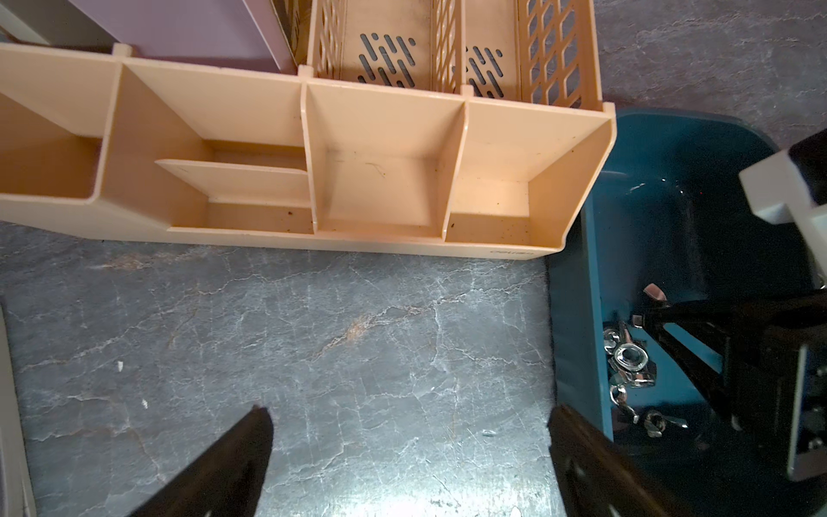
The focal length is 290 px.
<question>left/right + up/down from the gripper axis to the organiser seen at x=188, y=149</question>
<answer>Left by 0.134 m; up by 0.063 m</answer>
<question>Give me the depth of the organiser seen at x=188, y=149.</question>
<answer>0.174 m</answer>
